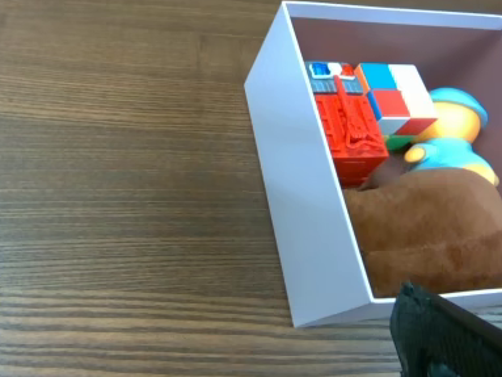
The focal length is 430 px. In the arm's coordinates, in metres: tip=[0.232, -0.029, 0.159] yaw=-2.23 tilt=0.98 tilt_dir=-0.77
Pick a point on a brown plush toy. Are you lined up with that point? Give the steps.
Brown plush toy: at (439, 235)
Spot straight below the gripper: (138, 356)
Error right in the image ≈ 0.164 m
Error up in the image ≈ 0.061 m
Image right, in the arm's axes = (cos(yaw), sin(yaw)) = (cos(-2.23), sin(-2.23)) = (-0.612, -0.790)
Image up, in the arm's axes = (-sin(yaw), cos(yaw)) = (0.790, -0.612)
Move = error right * image right + error up * image up = 0.164 * (-0.612, -0.790) + 0.061 * (0.790, -0.612) = (-0.052, -0.167) m
Target = tip + move = (0.232, -0.029) + (-0.052, -0.167) = (0.180, -0.196) m
Distance to move = sqrt((-0.052)^2 + (-0.167)^2) = 0.175 m
Lined up (within 0.02 m)? 0.175 >= 0.02, so no
